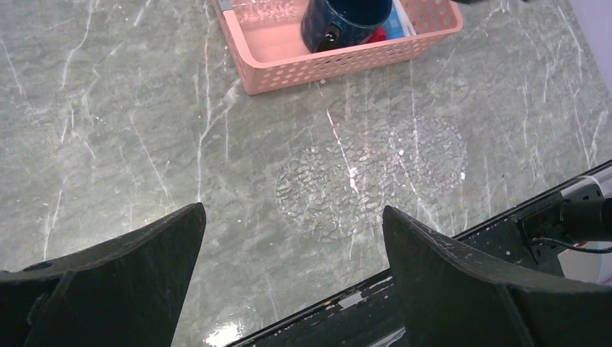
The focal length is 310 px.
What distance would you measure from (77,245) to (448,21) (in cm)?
49.8

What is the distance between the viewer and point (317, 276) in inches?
14.28

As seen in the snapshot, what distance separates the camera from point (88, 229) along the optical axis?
302 mm

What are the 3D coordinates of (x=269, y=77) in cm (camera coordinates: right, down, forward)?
(-4.0, -10.3, 33.9)

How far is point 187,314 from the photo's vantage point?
0.314m

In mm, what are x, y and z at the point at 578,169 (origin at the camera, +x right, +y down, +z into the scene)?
(474, -8, 538)

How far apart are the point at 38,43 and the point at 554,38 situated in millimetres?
802

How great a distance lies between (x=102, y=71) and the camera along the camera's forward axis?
0.333m

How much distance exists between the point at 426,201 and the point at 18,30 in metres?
0.506

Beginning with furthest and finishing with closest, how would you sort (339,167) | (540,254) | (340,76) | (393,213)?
1. (540,254)
2. (340,76)
3. (339,167)
4. (393,213)

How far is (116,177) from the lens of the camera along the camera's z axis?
31.8cm

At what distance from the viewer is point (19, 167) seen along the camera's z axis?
29.4cm

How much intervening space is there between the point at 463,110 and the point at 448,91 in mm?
37

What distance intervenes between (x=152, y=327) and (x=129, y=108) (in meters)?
0.298

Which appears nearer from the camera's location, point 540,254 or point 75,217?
point 75,217

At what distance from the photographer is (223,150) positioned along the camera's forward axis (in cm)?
35.7

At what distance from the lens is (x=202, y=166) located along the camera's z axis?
0.346 metres

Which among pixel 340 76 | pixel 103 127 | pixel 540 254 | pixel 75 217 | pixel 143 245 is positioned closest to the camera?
pixel 143 245

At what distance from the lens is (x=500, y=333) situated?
6.1 cm

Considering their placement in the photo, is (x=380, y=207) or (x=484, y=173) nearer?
(x=380, y=207)

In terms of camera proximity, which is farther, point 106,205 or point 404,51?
point 404,51

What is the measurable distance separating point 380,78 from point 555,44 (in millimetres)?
405

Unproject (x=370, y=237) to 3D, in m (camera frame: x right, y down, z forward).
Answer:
(0.081, 0.081, 0.392)
